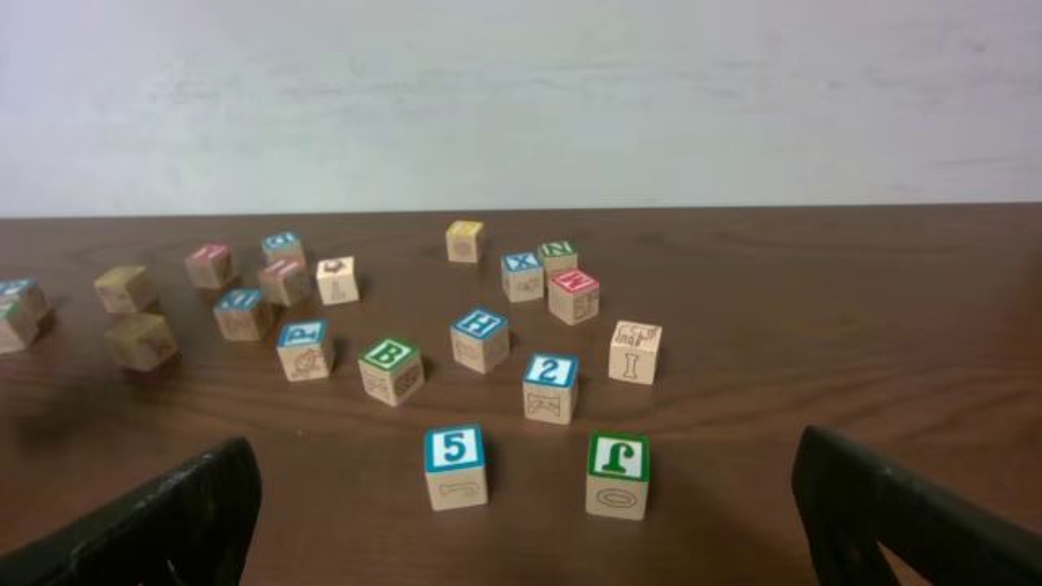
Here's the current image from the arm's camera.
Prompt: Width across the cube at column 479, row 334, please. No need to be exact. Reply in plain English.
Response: For the cube at column 479, row 334, the width is 4 centimeters.

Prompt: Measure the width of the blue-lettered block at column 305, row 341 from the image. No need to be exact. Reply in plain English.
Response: The width of the blue-lettered block at column 305, row 341 is 3 centimeters.

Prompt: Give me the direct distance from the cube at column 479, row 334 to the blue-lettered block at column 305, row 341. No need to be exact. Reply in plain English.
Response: The segment joining the cube at column 479, row 334 and the blue-lettered block at column 305, row 341 has a length of 12 centimeters.

